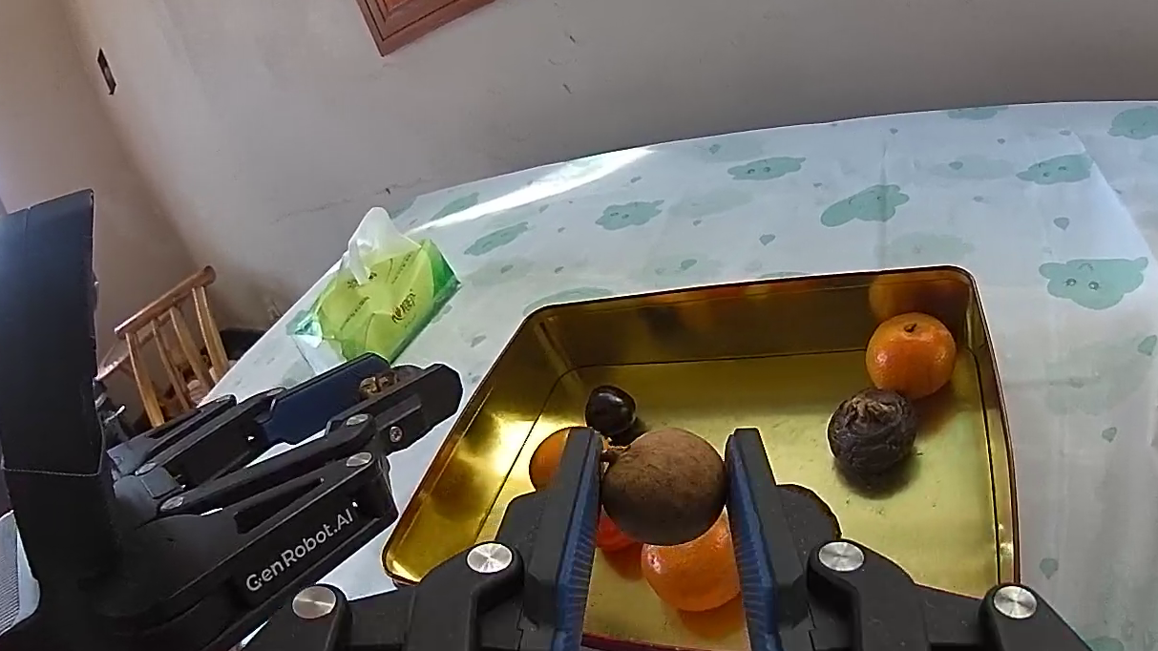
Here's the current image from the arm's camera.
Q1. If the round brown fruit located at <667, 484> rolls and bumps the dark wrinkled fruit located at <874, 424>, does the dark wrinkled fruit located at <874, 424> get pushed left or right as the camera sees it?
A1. Right.

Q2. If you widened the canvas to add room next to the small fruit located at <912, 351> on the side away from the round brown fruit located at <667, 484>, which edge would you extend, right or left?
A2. Right.

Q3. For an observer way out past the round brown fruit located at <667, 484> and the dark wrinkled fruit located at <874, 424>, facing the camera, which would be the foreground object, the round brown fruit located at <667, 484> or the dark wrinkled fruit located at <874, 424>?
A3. The dark wrinkled fruit.

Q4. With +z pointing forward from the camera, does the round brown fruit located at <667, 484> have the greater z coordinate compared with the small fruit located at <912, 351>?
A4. No.

